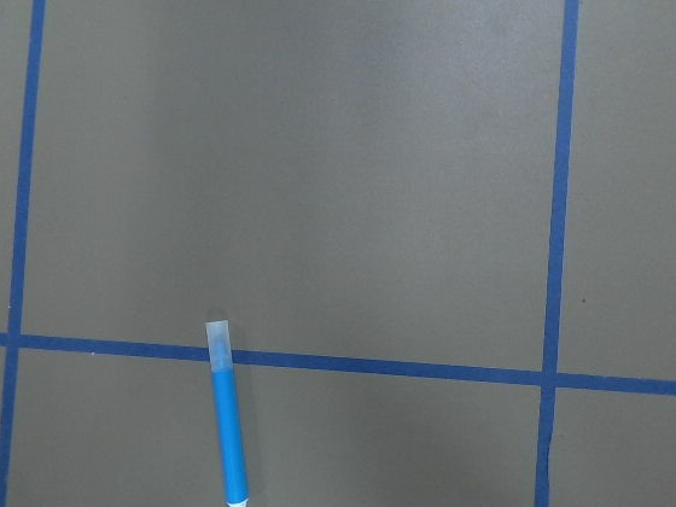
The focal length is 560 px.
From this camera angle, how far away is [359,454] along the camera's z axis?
1.304ft

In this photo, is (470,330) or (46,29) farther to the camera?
(46,29)

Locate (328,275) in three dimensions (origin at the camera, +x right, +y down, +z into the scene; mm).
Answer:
(-7, 16, 405)

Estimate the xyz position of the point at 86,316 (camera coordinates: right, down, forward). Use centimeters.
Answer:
(-18.7, 4.7, 41.7)

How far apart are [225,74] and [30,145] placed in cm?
15.8

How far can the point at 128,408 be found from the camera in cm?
41.1

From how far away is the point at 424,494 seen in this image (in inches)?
15.46

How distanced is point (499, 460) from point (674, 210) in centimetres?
21.5

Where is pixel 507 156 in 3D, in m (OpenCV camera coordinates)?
(0.122, -0.070, 0.399)

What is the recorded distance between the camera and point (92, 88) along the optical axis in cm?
42.6

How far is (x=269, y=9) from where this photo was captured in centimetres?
41.8

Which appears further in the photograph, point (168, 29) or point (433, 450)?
point (168, 29)

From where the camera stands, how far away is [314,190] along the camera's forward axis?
409mm

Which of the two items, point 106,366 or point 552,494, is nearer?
point 552,494

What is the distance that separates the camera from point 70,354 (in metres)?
0.42

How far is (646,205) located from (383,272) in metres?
0.19

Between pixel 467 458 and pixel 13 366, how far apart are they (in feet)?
1.12

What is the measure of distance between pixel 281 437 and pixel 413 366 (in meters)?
0.11

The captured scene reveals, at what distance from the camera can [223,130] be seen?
0.42 meters

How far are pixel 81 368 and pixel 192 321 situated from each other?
9.1cm

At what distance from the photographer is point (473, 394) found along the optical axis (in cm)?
39.3
